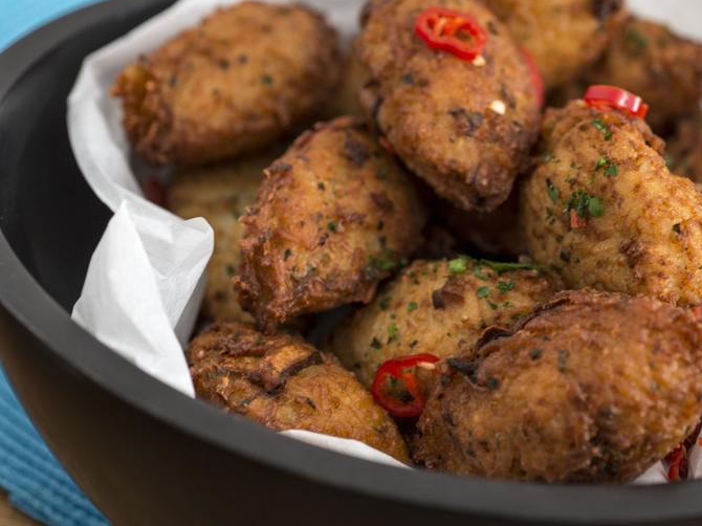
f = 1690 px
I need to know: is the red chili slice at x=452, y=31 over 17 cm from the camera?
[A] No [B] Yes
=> B
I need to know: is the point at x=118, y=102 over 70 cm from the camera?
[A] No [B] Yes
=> A
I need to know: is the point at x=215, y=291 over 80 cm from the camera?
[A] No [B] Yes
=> A
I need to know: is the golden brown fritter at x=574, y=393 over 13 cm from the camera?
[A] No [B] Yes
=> B
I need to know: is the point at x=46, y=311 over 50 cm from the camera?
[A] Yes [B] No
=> B
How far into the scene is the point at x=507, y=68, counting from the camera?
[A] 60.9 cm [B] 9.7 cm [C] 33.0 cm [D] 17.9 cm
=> C
